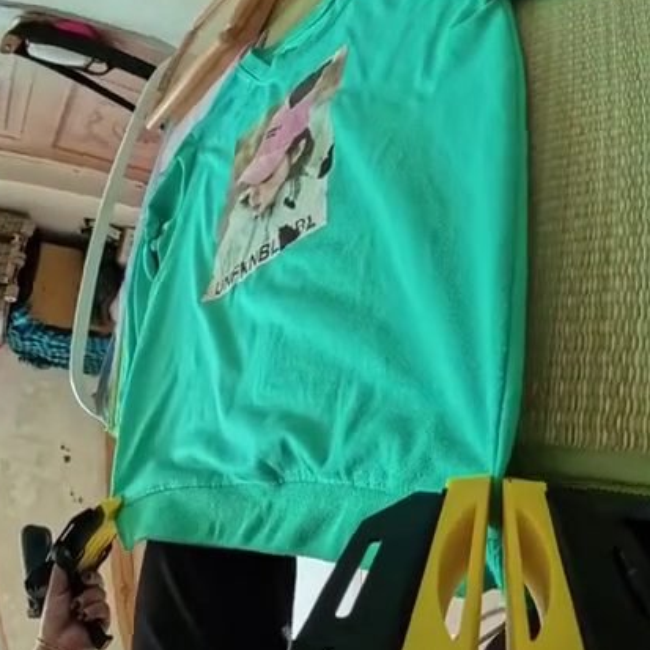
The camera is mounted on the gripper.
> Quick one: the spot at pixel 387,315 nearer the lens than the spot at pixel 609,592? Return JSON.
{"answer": false}
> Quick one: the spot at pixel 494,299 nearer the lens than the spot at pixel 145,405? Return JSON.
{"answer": true}
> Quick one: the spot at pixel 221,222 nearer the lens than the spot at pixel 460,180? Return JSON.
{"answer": false}
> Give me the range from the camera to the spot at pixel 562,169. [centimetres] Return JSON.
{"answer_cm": 20.3}
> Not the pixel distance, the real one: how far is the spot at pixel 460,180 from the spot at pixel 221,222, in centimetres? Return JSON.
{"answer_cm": 33.3}
